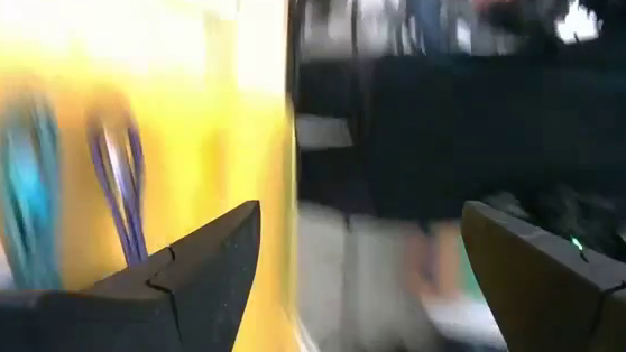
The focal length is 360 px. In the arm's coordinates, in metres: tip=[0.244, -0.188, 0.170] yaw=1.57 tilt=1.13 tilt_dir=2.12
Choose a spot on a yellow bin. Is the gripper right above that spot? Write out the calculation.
Yellow bin: pixel (149, 22)
Going straight down, the gripper lands at: (81, 212)
Offset right in the image ≈ 0.025 m
Offset up in the image ≈ 0.116 m
Image right, in the arm's axes = (cos(yaw), sin(yaw)) = (cos(1.57), sin(1.57)) = (0.001, 1.000)
Image up, in the arm's axes = (-sin(yaw), cos(yaw)) = (-1.000, 0.001)
Move = offset right * image right + offset up * image up = 0.025 * (0.001, 1.000) + 0.116 * (-1.000, 0.001) = (-0.116, 0.025) m
Target = tip + move = (0.244, -0.188) + (-0.116, 0.025) = (0.128, -0.163) m
Length of the move = sqrt((-0.116)^2 + 0.025^2) = 0.119 m
Lined up (within 0.02 m)? 0.119 >= 0.02, so no
